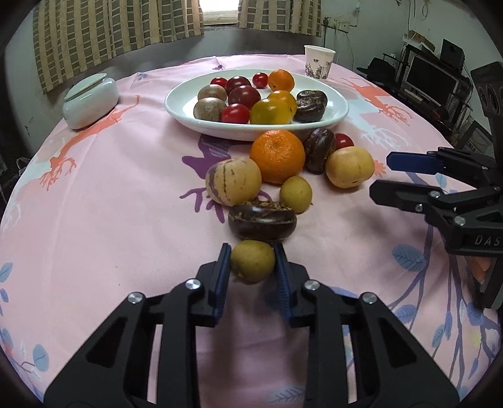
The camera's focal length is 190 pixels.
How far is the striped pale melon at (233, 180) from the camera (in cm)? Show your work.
Actual size ≈ 4.0 cm
Opposite edges: (206, 189), (260, 173)
Size in the image = √((260 − 206)² + (189 − 173)²) = 56 px
Distance from the camera = focal length × actual size / size in the image = 190 × 4.0 / 56 = 13.6 cm
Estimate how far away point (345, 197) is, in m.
0.160
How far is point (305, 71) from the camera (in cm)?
36.9
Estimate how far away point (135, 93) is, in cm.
31.9
